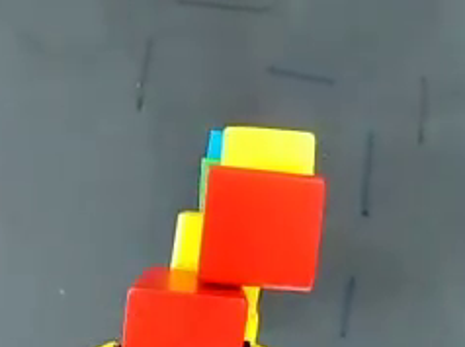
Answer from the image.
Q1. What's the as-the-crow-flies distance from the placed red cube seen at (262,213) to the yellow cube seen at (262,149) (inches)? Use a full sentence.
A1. The placed red cube seen at (262,213) and the yellow cube seen at (262,149) sit about 1.4 inches from each other.

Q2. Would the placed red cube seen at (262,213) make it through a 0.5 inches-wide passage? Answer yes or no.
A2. no

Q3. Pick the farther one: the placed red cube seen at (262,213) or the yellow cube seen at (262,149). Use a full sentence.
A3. Of the placed red cube seen at (262,213) and the yellow cube seen at (262,149), the camera is farther from the yellow cube.

